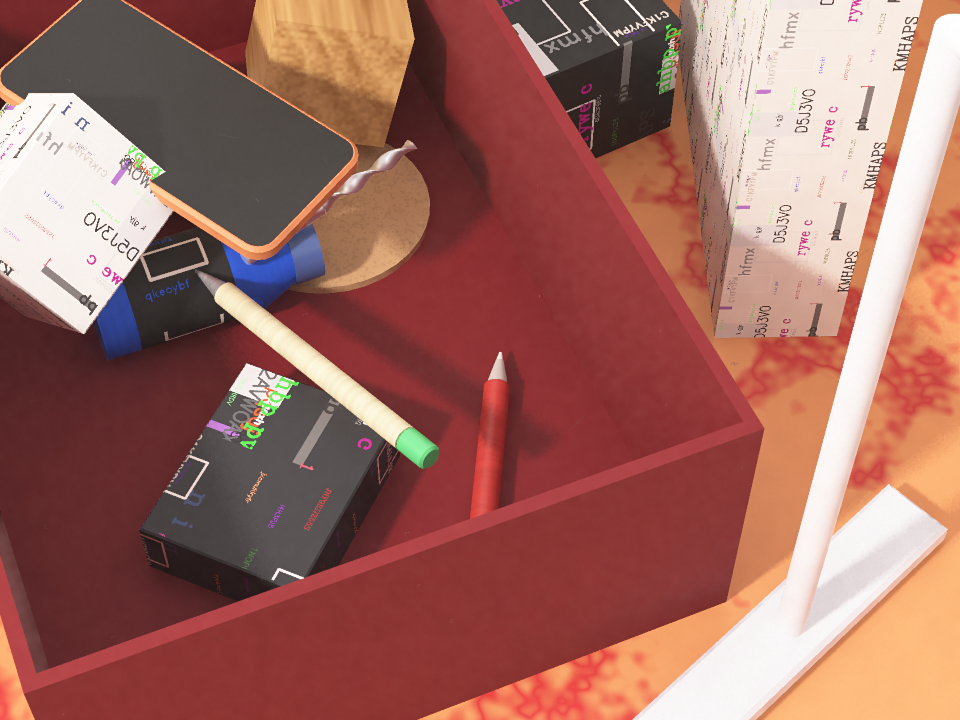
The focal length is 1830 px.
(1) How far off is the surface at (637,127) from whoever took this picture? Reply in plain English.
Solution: Along the camera's viewing axis, the surface at (637,127) is 870 millimeters out.
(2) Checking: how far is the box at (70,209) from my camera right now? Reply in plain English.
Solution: From the viewpoint of this photo, the box at (70,209) is 713 millimeters away.
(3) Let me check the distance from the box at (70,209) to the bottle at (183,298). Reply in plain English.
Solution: A string stretched from the box at (70,209) to the bottle at (183,298) would measure 75 millimeters.
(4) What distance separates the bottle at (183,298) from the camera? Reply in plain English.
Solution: The bottle at (183,298) lies at roughly 772 millimeters from the camera.
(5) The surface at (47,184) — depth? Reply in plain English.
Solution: From the viewpoint of this photo, the surface at (47,184) is 707 millimeters away.
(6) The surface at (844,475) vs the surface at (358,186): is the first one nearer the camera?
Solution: yes
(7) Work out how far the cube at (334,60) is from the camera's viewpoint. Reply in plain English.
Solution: The cube at (334,60) lies at roughly 810 millimeters from the camera.
